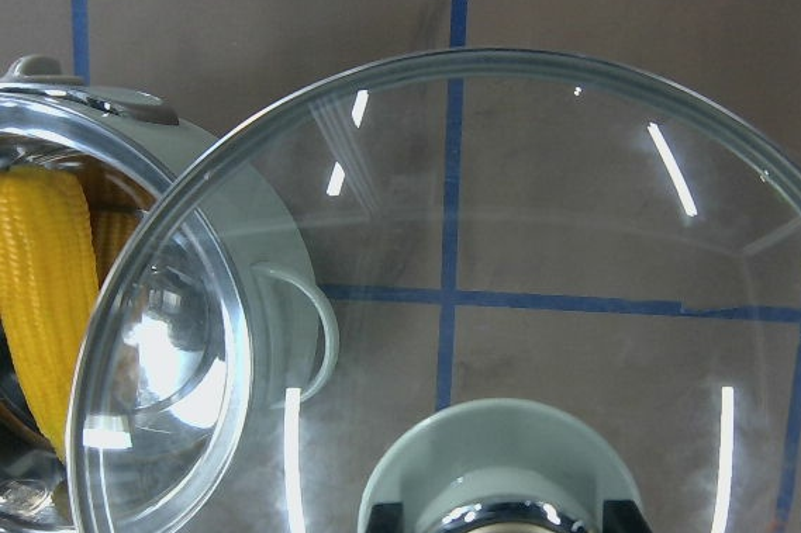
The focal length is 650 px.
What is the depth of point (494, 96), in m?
0.37
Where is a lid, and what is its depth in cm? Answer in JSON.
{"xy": [552, 232], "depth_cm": 42.3}
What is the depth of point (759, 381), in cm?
41.5
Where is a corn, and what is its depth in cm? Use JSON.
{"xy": [48, 274], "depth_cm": 34.8}
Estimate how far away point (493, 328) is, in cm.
44.2
